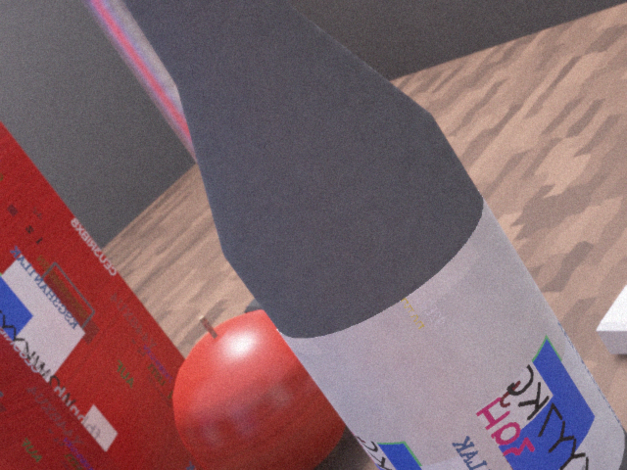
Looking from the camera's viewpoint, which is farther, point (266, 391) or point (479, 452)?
point (266, 391)

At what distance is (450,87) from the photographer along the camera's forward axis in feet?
2.46

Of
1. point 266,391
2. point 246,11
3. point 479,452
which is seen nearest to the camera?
point 246,11

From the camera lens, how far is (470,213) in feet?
0.78

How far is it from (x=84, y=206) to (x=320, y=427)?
0.59m

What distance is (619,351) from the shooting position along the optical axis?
36.4cm

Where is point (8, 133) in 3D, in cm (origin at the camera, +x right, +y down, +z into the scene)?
(-13.0, -4.3, 44.1)

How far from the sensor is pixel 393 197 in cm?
22.3

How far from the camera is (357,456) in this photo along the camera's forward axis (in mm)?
411

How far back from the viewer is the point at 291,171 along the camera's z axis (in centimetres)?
22.1

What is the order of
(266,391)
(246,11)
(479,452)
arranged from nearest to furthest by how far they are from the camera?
(246,11) → (479,452) → (266,391)

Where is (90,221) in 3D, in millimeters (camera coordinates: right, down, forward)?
(-203, -12, 945)

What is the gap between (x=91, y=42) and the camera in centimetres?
96.7

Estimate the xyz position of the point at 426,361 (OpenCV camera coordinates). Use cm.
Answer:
(2.5, 2.9, 23.3)

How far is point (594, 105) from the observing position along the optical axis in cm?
57.1

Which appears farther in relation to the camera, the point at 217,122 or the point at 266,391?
the point at 266,391

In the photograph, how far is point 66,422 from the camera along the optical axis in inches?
16.49

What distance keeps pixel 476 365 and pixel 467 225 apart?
1.26 inches

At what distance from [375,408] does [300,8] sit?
0.67 m

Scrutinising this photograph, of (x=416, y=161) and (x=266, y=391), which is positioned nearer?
(x=416, y=161)

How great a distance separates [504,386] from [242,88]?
0.296ft

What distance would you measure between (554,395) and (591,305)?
168 millimetres

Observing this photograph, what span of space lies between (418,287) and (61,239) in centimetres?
25.3
